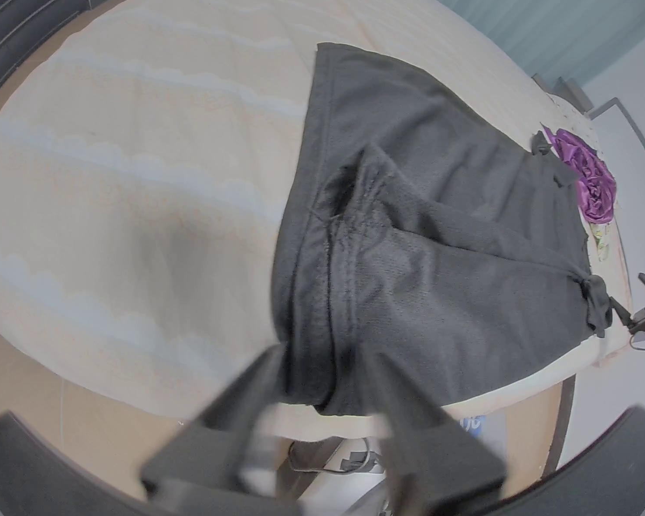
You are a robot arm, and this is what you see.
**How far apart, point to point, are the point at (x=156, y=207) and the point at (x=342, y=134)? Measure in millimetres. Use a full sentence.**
The point at (x=156, y=207) and the point at (x=342, y=134) sit about 118 mm from each other.

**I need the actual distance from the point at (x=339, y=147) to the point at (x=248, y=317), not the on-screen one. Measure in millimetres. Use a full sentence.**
The distance from the point at (x=339, y=147) to the point at (x=248, y=317) is 110 mm.

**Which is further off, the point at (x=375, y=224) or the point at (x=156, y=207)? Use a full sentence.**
Between the point at (x=375, y=224) and the point at (x=156, y=207), the object deeper in the scene is the point at (x=375, y=224).

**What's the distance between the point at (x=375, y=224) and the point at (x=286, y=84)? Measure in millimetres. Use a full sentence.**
distance from the point at (x=375, y=224) to the point at (x=286, y=84) is roughly 123 mm

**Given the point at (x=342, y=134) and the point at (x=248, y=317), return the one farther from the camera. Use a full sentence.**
Between the point at (x=342, y=134) and the point at (x=248, y=317), the object deeper in the scene is the point at (x=342, y=134).

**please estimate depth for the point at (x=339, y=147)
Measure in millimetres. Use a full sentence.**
Along the camera's viewing axis, the point at (x=339, y=147) is 131 mm out.

